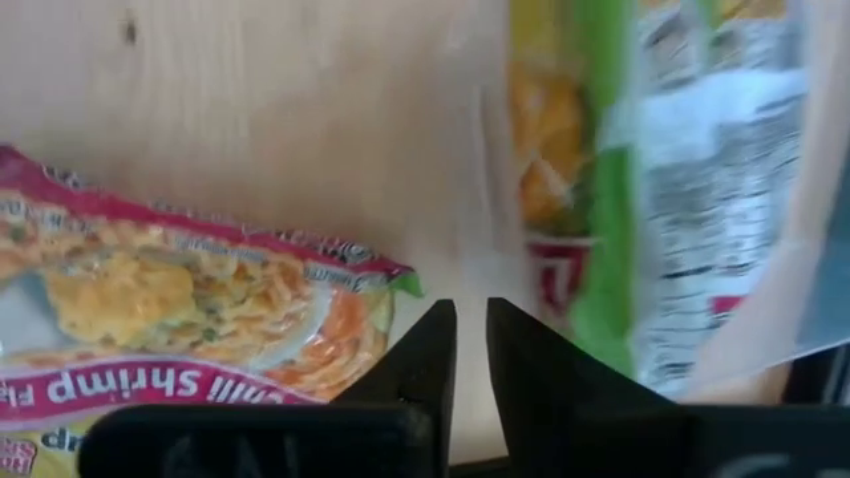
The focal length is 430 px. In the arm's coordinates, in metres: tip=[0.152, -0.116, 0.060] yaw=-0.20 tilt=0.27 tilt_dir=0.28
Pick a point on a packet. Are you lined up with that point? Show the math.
Packet: at (173, 306)
Spot straight below the gripper: (408, 246)
Gap right in the image ~ -0.080 m
Gap up in the image ~ -0.006 m
Image right, in the arm's axes = (cos(yaw), sin(yaw)) = (cos(-0.20), sin(-0.20)) = (0.980, -0.199)
Image up, in the arm's axes = (-sin(yaw), cos(yaw)) = (0.199, 0.980)
Move = gap right * image right + gap up * image up = -0.080 * (0.980, -0.199) + (-0.006) * (0.199, 0.980) = (-0.080, 0.010) m
Target = tip + move = (0.152, -0.116) + (-0.080, 0.010) = (0.072, -0.106) m
Distance to move = sqrt((-0.080)**2 + 0.010**2) = 0.081 m
Lined up (within 0.02 m)? 0.081 >= 0.02, so no
